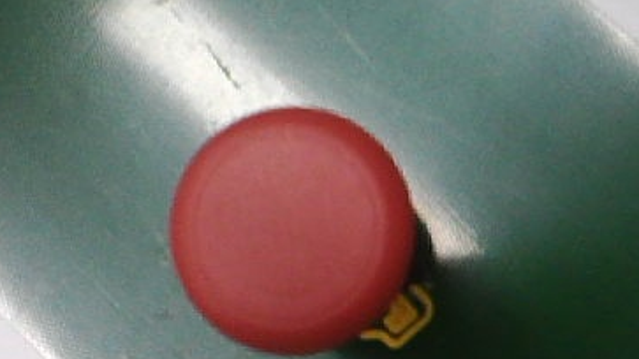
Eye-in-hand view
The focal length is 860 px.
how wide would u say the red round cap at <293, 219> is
1.3 inches
